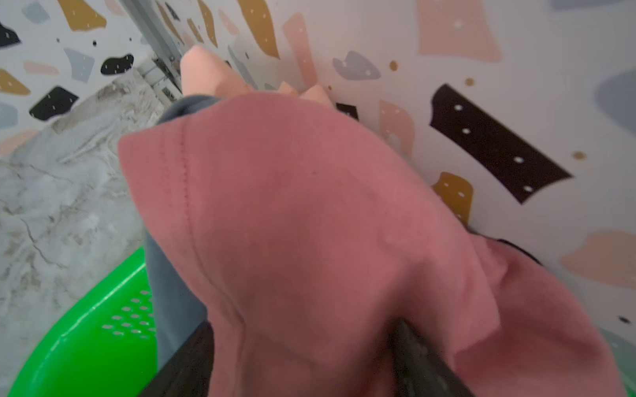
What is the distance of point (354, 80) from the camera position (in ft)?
0.46

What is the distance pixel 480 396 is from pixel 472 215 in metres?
0.07

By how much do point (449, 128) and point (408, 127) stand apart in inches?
0.83

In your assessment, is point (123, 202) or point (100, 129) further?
point (100, 129)

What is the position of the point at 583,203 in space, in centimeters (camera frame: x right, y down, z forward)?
(9.1, 0.1, 9.7)

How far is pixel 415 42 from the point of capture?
0.10 m

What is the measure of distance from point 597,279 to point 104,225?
0.39 meters

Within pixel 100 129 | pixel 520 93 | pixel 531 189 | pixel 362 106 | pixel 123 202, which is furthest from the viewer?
pixel 100 129

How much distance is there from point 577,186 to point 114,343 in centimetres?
25.8

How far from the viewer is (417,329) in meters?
0.10

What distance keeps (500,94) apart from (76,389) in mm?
266

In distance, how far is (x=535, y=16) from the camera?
0.237ft

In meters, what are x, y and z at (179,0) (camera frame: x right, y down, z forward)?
(-0.140, -0.187, 0.250)

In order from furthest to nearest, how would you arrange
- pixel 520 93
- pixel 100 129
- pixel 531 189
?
pixel 100 129
pixel 531 189
pixel 520 93

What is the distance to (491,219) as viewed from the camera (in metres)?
0.13

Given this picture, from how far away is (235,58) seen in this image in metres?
0.24

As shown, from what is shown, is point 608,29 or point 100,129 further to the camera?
point 100,129

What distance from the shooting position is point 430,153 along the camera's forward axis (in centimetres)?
13.4

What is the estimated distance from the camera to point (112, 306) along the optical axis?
0.17 meters

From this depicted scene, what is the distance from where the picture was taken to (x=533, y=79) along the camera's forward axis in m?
0.08

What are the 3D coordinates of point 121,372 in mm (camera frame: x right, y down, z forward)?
(-137, 113, 184)

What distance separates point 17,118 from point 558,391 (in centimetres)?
56.5

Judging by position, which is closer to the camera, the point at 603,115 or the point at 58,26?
the point at 603,115
